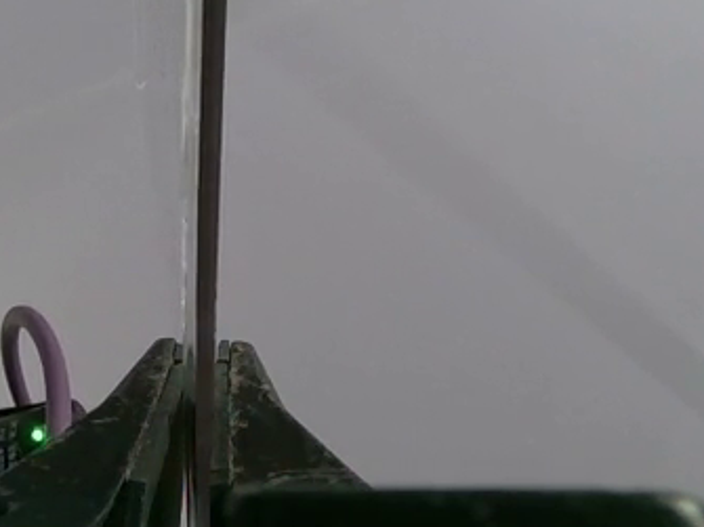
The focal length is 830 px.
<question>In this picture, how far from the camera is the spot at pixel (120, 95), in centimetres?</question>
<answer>Close to 73.2 centimetres.</answer>
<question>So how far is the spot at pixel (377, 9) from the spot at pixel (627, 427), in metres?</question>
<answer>Approximately 0.473 metres.</answer>
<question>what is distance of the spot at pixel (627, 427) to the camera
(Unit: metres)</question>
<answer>It's about 0.855 metres away.</answer>
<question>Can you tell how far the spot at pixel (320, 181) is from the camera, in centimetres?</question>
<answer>I'd say 76.9 centimetres.</answer>
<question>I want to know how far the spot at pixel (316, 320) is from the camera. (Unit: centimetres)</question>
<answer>79.0 centimetres.</answer>
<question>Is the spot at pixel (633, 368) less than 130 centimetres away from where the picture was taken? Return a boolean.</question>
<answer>true</answer>
